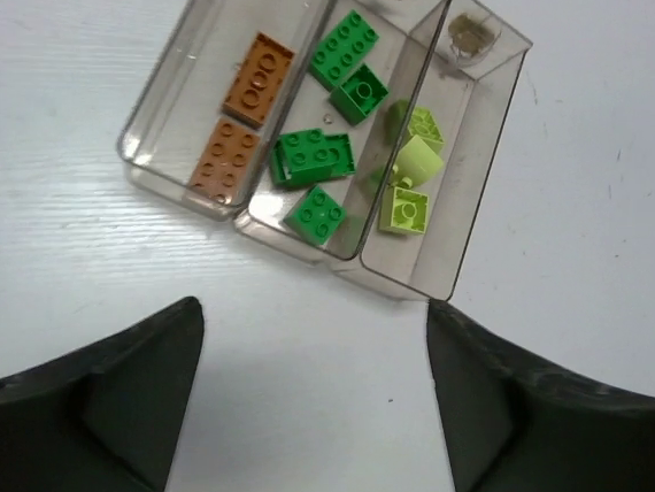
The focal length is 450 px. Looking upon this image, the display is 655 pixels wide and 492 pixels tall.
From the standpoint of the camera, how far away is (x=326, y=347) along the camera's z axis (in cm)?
34.6

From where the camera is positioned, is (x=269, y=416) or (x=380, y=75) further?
(x=380, y=75)

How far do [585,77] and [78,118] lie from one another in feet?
1.593

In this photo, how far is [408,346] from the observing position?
14.64 inches

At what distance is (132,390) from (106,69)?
0.282 metres

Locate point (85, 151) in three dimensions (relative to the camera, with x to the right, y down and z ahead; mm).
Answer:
(-160, -63, 298)

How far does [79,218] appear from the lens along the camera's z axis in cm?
29.3

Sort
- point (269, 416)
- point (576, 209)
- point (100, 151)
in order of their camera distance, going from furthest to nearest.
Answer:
point (576, 209) → point (269, 416) → point (100, 151)

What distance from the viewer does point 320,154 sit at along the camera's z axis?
1.047 ft

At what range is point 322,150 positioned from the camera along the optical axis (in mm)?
318

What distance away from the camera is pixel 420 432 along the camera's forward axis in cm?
36.8

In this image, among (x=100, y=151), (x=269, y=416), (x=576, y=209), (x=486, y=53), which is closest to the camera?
(x=100, y=151)

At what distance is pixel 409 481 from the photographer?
0.360 meters

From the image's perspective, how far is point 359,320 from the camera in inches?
14.08

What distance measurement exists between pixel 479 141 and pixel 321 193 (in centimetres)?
14.4

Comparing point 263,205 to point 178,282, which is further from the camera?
point 263,205

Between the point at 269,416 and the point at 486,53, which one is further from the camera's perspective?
the point at 486,53

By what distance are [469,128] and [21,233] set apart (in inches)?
13.79

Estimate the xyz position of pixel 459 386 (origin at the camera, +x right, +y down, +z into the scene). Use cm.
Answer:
(3.2, 3.4, 10.9)

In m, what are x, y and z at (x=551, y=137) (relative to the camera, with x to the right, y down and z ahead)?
(0.225, -0.109, 0.454)

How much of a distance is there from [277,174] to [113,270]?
0.425 ft

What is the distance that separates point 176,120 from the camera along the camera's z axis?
12.63 inches

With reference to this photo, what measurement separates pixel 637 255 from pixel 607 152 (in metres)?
0.117
